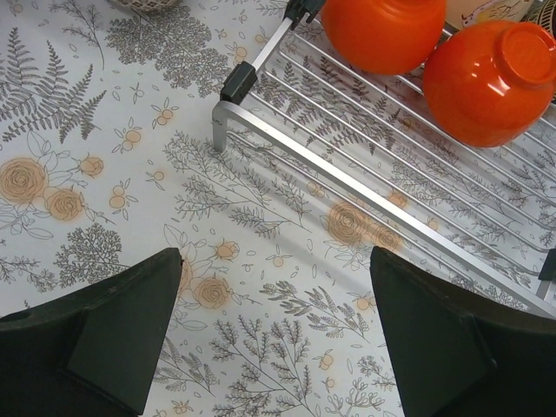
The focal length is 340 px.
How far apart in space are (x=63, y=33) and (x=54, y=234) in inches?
7.23

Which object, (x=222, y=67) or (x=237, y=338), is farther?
(x=222, y=67)

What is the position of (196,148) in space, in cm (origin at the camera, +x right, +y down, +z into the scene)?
(-7.5, -5.8, 31.3)

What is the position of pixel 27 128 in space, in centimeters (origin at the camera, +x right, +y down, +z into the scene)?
(-21.8, -7.3, 29.3)

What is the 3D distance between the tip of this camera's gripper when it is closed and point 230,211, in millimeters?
167

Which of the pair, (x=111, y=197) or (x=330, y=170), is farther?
(x=111, y=197)

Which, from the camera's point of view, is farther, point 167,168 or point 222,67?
point 222,67

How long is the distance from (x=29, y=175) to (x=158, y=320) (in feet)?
0.810

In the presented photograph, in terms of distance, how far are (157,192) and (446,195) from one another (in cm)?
28.1

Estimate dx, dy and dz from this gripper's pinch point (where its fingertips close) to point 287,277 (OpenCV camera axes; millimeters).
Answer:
(10, 40, 161)

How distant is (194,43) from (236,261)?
0.211 meters

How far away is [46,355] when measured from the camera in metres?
0.064

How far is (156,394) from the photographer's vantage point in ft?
0.919

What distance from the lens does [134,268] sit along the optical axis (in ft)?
0.380

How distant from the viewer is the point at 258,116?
0.325 metres

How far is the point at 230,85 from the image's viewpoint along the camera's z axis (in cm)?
23.5

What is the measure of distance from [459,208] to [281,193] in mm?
184

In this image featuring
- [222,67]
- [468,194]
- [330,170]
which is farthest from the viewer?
[468,194]

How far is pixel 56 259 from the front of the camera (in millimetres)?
282

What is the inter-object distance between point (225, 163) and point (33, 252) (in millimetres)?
177

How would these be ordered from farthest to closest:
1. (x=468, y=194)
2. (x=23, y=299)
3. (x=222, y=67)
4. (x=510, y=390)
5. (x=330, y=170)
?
(x=468, y=194) → (x=222, y=67) → (x=23, y=299) → (x=330, y=170) → (x=510, y=390)

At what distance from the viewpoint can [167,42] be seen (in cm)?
32.2

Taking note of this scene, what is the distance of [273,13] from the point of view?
343 mm

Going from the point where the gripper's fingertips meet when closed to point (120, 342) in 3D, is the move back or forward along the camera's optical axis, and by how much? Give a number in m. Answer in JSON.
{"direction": "back", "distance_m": 0.056}

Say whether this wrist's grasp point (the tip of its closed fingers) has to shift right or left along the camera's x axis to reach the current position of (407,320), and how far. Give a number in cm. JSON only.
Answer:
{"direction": "right", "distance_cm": 4.2}

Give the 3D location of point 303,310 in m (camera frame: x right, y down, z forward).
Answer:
(0.023, 0.089, 0.308)

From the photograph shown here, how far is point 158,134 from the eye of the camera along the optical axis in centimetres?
30.9
